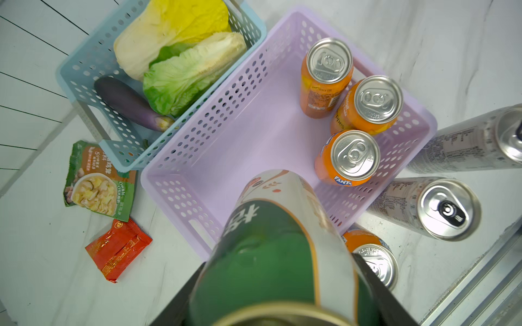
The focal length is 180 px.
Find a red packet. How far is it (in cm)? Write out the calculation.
Pixel: (115, 249)
Endpoints: (104, 234), (131, 261)
Span in pixels = sqrt((131 - 104)^2 + (261 - 234)^2) = 38 px
True span: about 6.5 cm
Distance = focal length * true span / span in pixels = 180 * 6.5 / 38 = 30.8 cm
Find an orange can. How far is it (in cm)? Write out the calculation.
Pixel: (327, 67)
Endpoints: (301, 64), (343, 89)
Span in pixels = sqrt((343 - 301)^2 + (89 - 64)^2) = 49 px
True span: about 5.9 cm
Distance = focal length * true span / span in pixels = 180 * 5.9 / 49 = 21.7 cm
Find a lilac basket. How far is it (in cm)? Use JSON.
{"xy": [249, 132], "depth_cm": 32.9}
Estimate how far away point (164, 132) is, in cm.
26.4
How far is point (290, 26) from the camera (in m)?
0.268
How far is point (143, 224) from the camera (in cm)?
34.1
